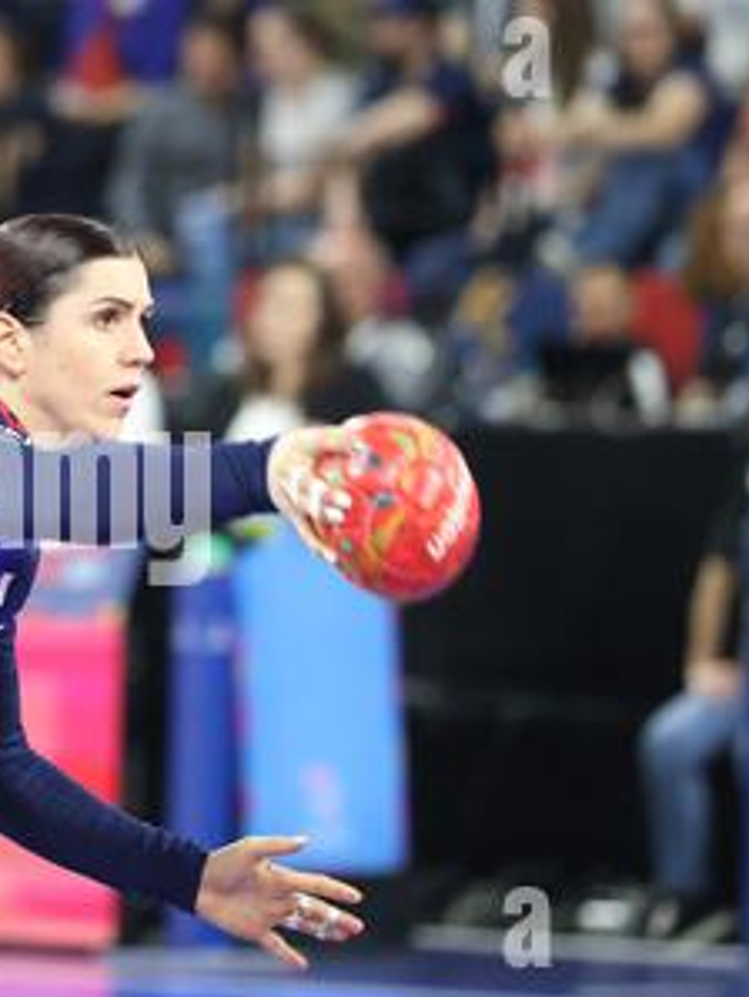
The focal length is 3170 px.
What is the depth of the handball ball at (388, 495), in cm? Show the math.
Edge pixels: (397, 413), (397, 603)
Actual span ~ 25.5 cm
Span in pixels = 603 - 413 = 190 px
Distance from the camera = focal length * actual span / span in pixels = 3170 * 25.5 / 190 = 425.4 cm
